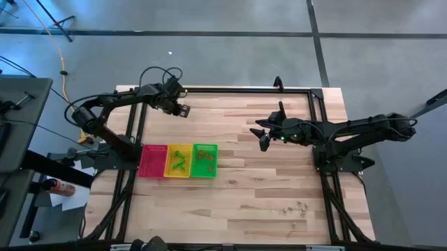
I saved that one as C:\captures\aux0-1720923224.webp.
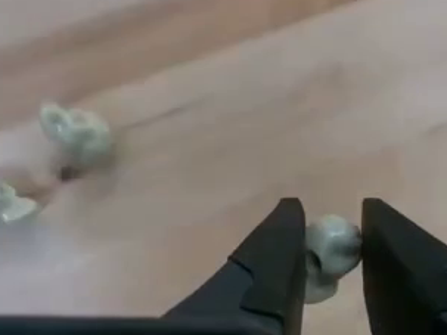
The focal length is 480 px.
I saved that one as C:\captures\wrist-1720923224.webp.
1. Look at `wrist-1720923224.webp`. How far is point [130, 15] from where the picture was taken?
130 mm
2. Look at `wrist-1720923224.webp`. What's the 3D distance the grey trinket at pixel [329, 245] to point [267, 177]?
45 mm
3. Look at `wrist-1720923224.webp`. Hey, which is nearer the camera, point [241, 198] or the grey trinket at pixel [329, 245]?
the grey trinket at pixel [329, 245]
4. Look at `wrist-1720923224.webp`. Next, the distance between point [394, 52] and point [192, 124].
62 mm
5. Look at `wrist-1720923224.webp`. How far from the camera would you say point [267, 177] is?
138 mm
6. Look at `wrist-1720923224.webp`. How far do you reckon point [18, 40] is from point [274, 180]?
78 mm
